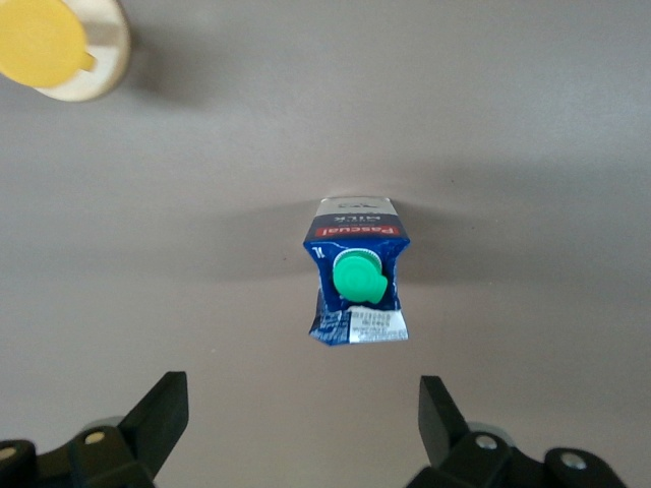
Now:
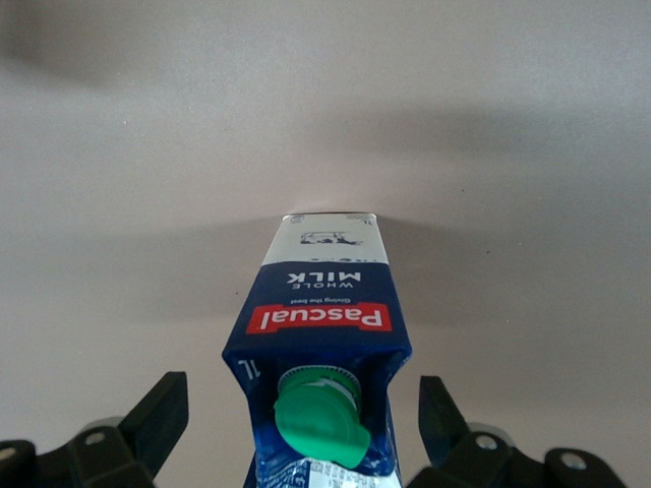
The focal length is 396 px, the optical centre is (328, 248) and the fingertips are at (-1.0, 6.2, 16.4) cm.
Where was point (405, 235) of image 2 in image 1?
[411, 216]
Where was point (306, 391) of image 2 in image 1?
[350, 261]
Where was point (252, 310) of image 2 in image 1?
[316, 229]
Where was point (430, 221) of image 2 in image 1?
[429, 203]
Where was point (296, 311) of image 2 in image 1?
[342, 228]
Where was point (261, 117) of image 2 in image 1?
[309, 128]
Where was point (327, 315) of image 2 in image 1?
[361, 229]
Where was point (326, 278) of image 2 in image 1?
[358, 218]
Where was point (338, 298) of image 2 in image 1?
[367, 224]
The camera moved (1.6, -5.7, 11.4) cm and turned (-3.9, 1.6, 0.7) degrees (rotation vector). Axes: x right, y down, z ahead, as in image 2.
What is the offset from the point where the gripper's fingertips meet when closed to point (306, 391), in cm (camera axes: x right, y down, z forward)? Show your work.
Match in image 1: (350, 261)
Lens distortion: small
With the camera's turn undone = (350, 261) rotated by (3.9, -1.6, -0.7) degrees = (339, 234)
Shift in y = 234 − 391 = -157 px
Pixels from centre = 234 − 248 = -14 px
Depth = (focal length × move down − pixels from centre × move ahead) / shift = (396 × (-5.7) − (-14) × 11.4) / (-157) = (-2257.2 − (-159.6)) / (-157) = -2097.6 / (-157) = 13.4 cm
Right of the camera = (x − centre x) × depth / focal length = (306 − 328) × 13.4 / 396 = -0.7 cm
Down from the camera = (y − centre y) × depth / focal length = (391 − 248) × 13.4 / 396 = 4.8 cm
Offset = (right, down, depth) − fingertips = (-0.7, 4.8, 13.4) − (-1.0, 6.2, 16.4) = (0.3, -1.4, -3.0) cm
Would the fingertips close on that exact spot? maybe
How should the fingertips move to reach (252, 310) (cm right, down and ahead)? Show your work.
Match in image 1: (316, 229)
Lens distortion: small
With the camera's turn undone = (316, 229) rotated by (3.9, -1.6, -0.7) degrees = (304, 202)
Shift in y = 202 − 310 = -108 px
Pixels from centre = 202 − 248 = -46 px
Depth = (focal length × move down − pixels from centre × move ahead) / shift = (396 × (-5.7) − (-46) × 11.4) / (-108) = (-2257.2 − (-524.4)) / (-108) = -1732.8 / (-108) = 16.0 cm
Right of the camera = (x − centre x) × depth / focal length = (252 − 328) × 16.0 / 396 = -3.1 cm
Down from the camera = (y − centre y) × depth / focal length = (310 − 248) × 16.0 / 396 = 2.5 cm
Offset = (right, down, depth) − fingertips = (-3.1, 2.5, 16.0) − (-1.0, 6.2, 16.4) = (-2.1, -3.7, -0.4) cm
Would the fingertips close on that exact spot? no
